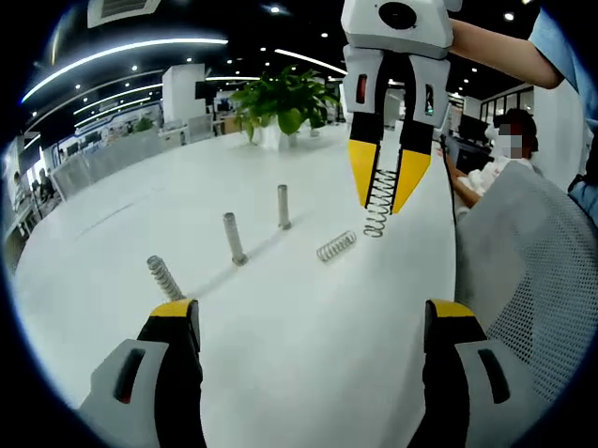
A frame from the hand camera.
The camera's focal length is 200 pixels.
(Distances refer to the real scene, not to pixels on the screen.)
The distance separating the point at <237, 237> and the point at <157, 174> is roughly 55 centimeters.
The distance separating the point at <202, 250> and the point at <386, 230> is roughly 25 centimeters.
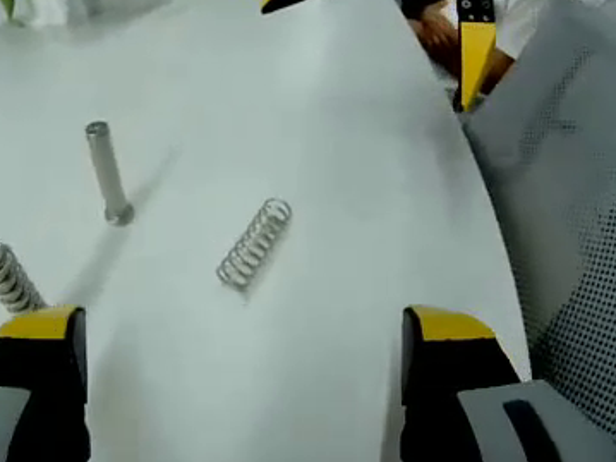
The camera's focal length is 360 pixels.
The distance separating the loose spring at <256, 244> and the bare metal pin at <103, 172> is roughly 9 centimeters.
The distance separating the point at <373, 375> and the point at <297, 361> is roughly 3 centimeters.
